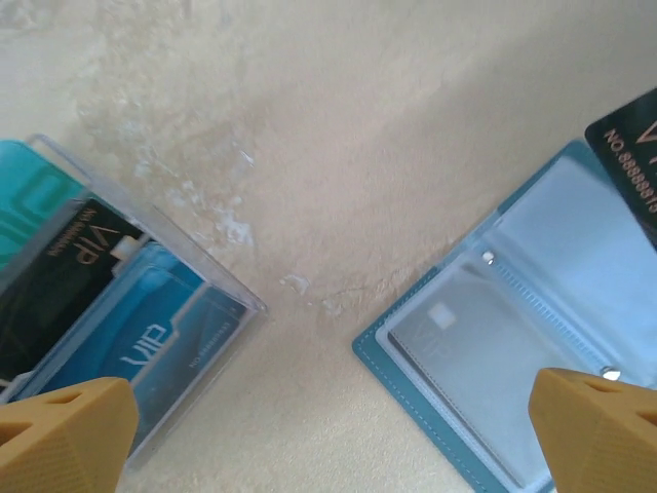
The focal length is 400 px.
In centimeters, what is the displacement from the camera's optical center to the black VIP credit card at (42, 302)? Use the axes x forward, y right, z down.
(16.6, -11.8, 2.4)
